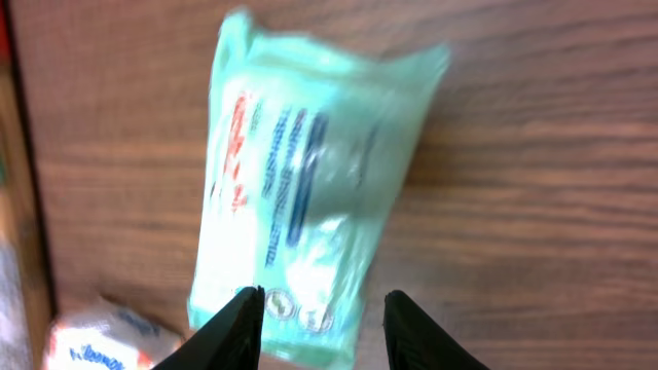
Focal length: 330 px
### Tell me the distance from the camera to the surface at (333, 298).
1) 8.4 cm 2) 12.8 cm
2

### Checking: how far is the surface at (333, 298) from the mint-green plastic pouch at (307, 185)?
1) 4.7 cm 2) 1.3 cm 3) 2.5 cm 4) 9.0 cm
1

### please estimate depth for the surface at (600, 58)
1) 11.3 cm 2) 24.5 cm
1

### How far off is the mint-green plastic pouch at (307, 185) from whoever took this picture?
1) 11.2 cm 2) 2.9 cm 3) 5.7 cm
1

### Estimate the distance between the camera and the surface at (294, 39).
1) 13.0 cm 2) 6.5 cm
1

